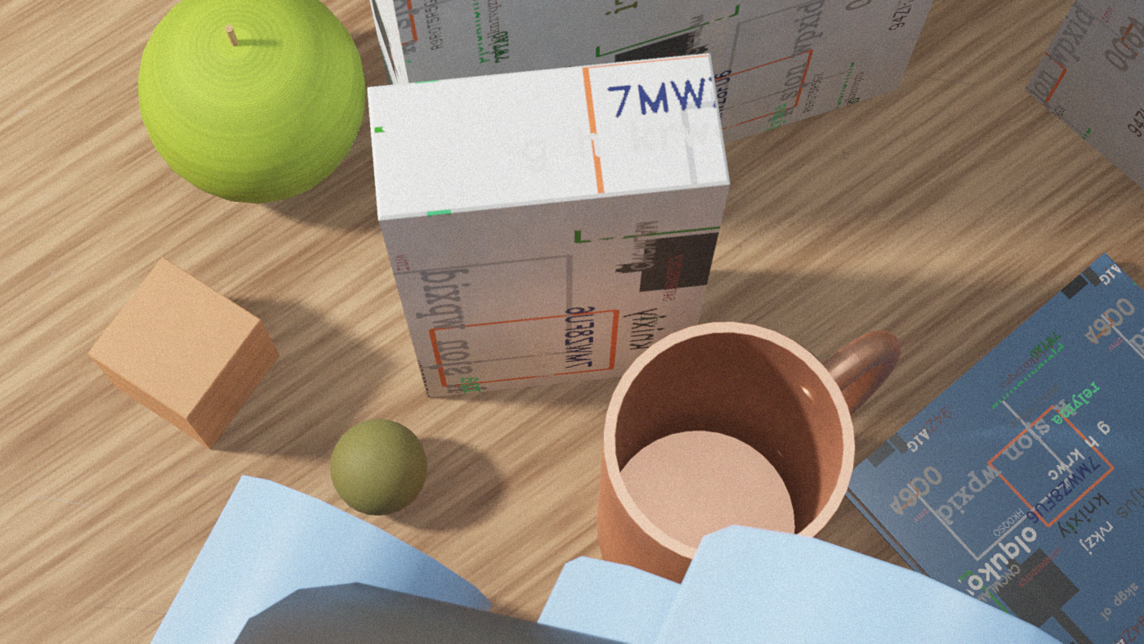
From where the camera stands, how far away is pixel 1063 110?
0.630m

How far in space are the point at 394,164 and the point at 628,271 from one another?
0.086m

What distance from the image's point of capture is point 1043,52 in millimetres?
645

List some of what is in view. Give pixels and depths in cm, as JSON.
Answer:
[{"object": "mug", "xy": [729, 440], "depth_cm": 59.4}, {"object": "block", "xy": [185, 352], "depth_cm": 56.6}]

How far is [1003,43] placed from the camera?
0.646 meters

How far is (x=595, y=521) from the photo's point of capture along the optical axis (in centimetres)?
59.0

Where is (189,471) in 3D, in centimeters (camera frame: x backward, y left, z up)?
(-59.5, 13.0, -5.1)

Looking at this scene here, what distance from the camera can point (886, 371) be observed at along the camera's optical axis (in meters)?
0.540

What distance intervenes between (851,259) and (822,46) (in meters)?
0.081

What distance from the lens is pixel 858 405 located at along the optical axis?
0.564m

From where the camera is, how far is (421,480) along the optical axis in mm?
573

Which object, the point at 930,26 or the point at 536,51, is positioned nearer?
the point at 536,51

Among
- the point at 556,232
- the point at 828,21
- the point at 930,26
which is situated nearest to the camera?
the point at 556,232

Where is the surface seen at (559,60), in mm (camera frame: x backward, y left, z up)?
(-526, 4, 78)

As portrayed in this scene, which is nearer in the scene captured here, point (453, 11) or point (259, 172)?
point (453, 11)

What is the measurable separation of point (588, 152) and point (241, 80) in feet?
0.533

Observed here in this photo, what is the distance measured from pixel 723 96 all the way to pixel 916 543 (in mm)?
163

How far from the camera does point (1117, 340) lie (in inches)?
23.60
